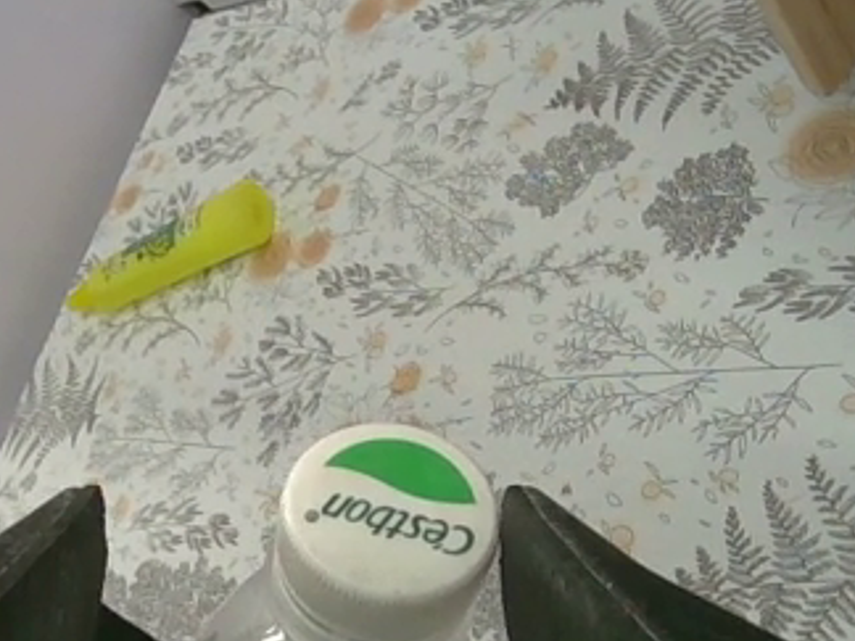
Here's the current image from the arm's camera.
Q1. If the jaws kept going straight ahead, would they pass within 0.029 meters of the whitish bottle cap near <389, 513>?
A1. Yes.

